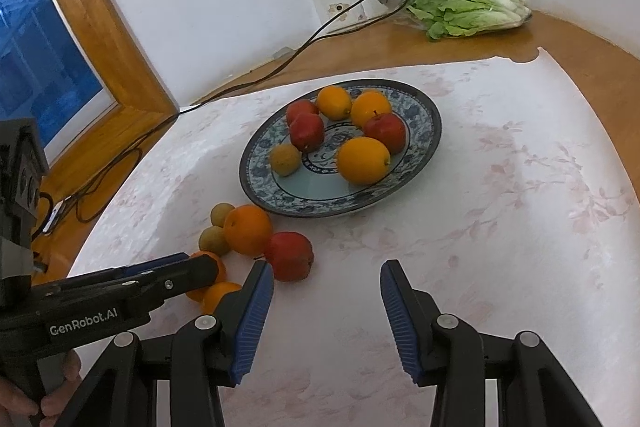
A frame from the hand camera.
### What's the distance from my viewpoint to the apple, in meters? Roughly is fine. Reply in plain English.
Roughly 0.16 m.

### How wide does the hand have to open to take the apple, in meters? Roughly is fine. Reply in plain English.
Maybe 0.03 m.

